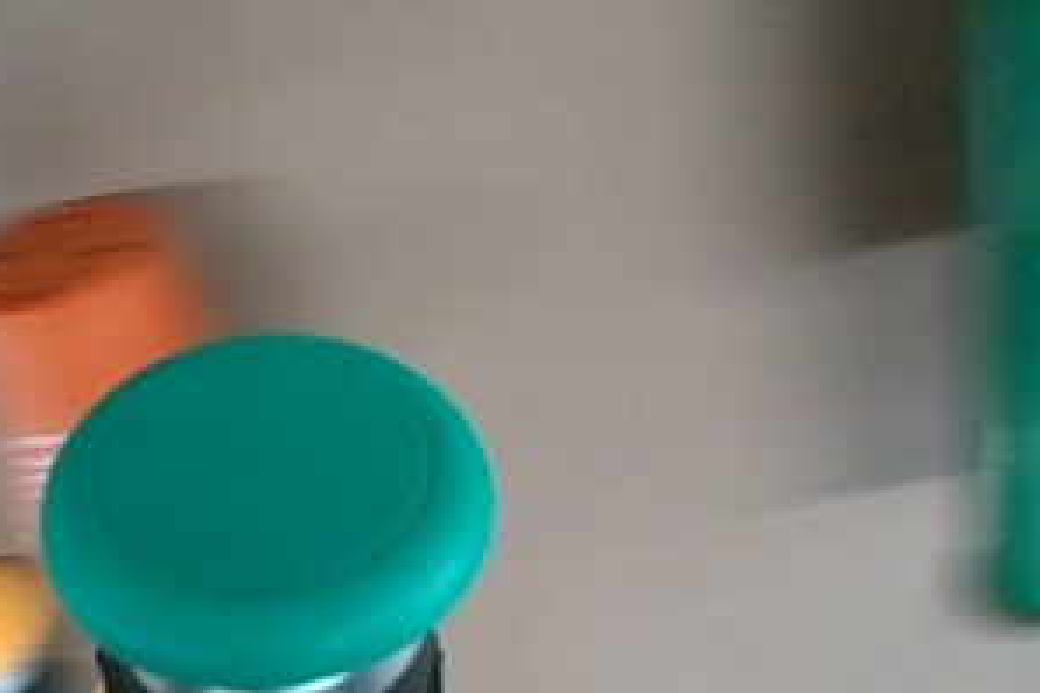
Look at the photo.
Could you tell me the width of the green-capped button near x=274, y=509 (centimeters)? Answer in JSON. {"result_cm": 3.7}
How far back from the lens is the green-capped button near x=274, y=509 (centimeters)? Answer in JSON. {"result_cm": 11.2}
